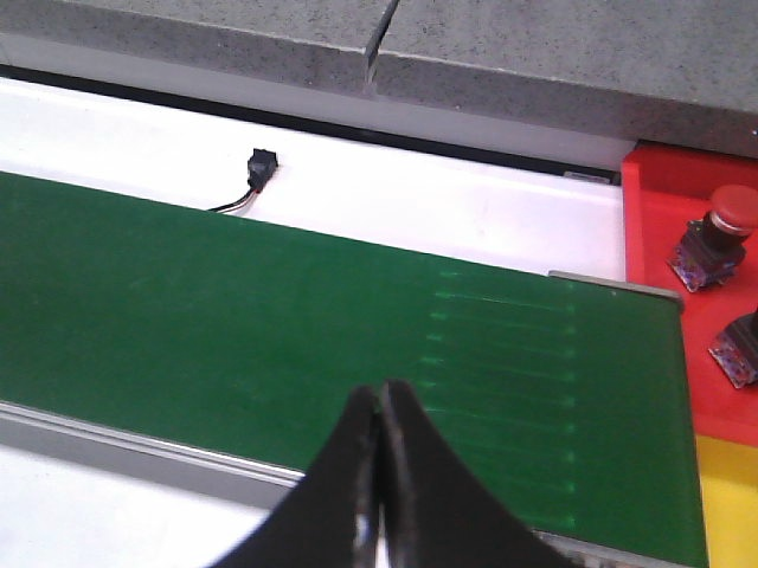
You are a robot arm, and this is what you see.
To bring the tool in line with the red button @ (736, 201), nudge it right.
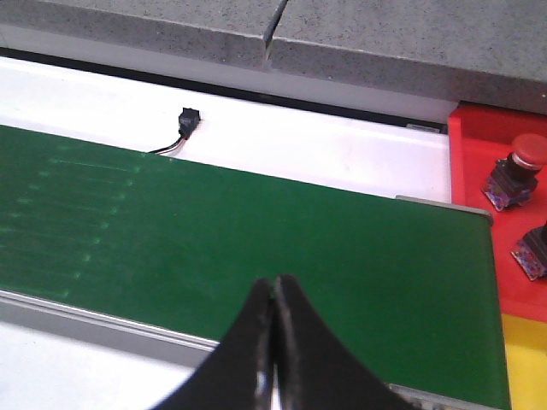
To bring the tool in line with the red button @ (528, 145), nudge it right.
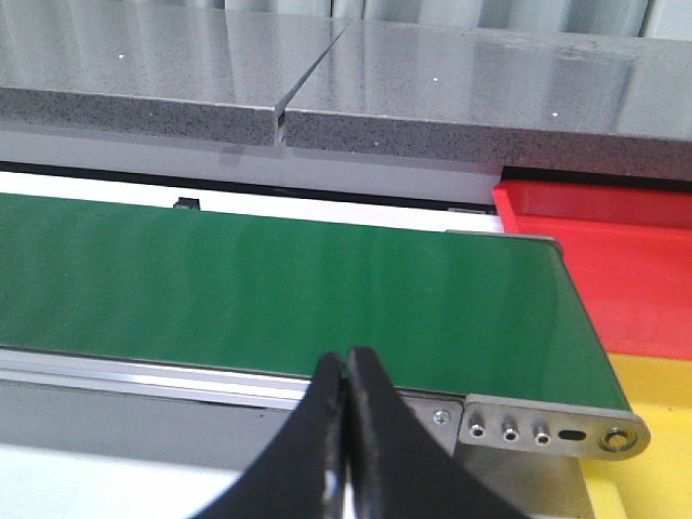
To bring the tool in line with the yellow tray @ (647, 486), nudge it right.
